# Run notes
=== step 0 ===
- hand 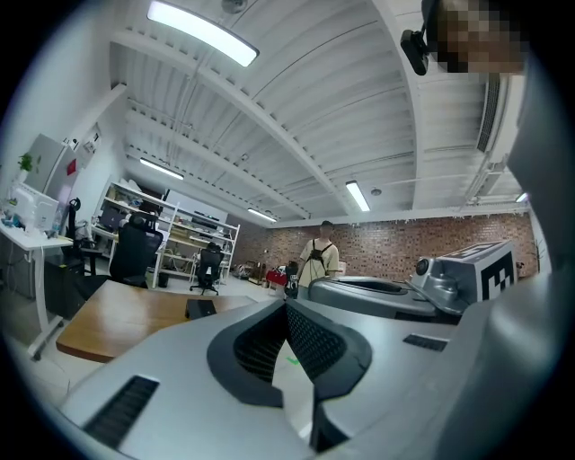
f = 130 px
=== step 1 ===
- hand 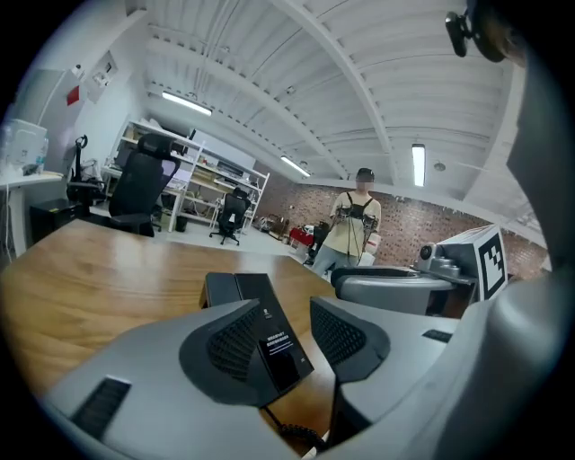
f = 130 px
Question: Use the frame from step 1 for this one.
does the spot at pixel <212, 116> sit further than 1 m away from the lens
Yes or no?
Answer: yes

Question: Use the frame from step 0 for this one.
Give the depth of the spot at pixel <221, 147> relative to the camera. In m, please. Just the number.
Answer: 2.31

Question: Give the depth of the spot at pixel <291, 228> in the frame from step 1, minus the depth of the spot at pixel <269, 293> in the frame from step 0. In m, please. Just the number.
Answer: 1.03

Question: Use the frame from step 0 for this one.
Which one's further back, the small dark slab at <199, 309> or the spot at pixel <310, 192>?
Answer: spot at pixel <310, 192>

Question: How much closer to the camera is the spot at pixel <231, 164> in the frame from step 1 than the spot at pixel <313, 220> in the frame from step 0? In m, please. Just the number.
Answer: 1.13

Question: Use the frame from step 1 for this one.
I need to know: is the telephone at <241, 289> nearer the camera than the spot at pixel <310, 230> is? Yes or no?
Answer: yes

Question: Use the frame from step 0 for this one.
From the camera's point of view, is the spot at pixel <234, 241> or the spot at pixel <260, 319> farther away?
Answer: spot at pixel <234, 241>

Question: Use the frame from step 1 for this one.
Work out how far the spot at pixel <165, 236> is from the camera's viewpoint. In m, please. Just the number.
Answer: 1.75

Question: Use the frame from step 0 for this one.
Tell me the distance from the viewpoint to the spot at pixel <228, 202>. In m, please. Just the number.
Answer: 4.58

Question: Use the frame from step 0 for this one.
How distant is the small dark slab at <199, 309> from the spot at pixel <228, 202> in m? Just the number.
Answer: 4.63

